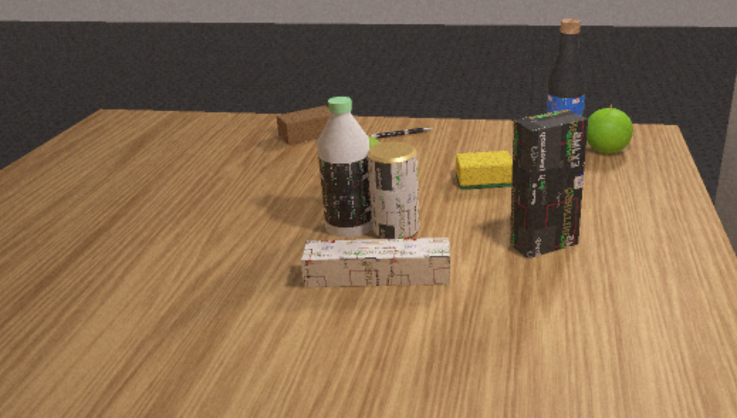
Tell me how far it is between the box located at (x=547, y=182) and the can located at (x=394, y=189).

19.9 centimetres

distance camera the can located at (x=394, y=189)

94.2 centimetres

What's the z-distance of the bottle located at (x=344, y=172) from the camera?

95.4 centimetres

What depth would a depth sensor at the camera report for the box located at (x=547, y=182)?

87.6 centimetres

